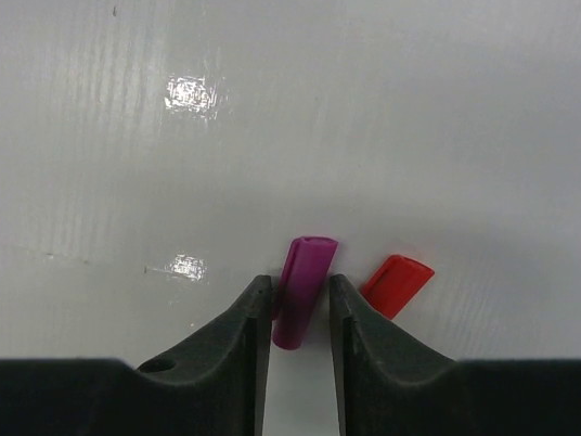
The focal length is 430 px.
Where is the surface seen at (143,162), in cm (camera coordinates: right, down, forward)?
(-4.9, -1.8, 14.3)

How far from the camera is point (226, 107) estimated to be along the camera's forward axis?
0.137m

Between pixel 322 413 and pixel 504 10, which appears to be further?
pixel 322 413

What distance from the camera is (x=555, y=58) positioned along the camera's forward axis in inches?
5.00

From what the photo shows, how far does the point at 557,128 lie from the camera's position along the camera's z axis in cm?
13.2

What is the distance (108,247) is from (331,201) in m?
0.080

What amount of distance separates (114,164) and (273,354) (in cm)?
8.7

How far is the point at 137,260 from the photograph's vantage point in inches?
5.96

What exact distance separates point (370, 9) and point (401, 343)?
9.7 centimetres

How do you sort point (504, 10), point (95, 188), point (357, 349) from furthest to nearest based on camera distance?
point (95, 188)
point (504, 10)
point (357, 349)

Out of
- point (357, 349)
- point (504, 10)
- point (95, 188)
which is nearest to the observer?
point (357, 349)

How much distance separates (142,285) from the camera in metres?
0.153

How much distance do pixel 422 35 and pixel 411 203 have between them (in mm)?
51

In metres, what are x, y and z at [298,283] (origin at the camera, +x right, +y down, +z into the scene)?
(0.003, 0.022, 0.144)

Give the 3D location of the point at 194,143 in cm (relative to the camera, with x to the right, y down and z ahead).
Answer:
(-3.1, -2.4, 14.0)

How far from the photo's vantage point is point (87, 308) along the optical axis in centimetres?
15.7

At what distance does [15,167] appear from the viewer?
14.6cm

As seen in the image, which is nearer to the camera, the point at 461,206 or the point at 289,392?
the point at 461,206

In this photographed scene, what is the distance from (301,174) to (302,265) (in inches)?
1.18

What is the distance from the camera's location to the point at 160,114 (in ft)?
0.456

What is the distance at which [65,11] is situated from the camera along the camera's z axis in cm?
13.3

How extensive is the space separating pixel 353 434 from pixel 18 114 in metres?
0.141
